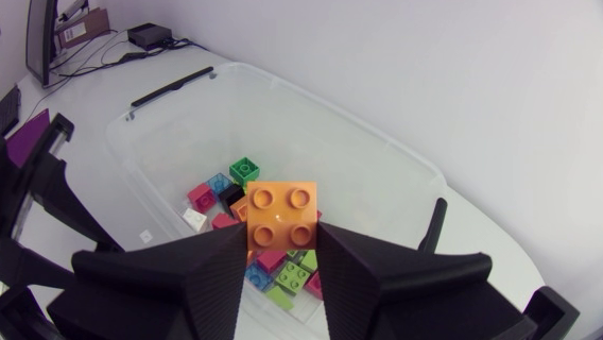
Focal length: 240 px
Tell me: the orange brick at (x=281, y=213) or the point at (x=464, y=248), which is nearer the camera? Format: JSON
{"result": "orange brick at (x=281, y=213)"}
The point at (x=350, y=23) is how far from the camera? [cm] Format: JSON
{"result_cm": 41.6}
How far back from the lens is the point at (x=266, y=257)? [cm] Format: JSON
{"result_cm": 26.8}
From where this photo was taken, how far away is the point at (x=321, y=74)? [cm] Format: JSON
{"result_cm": 53.0}
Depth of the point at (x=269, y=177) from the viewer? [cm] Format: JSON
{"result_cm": 34.5}
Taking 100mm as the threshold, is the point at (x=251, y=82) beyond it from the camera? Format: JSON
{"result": true}
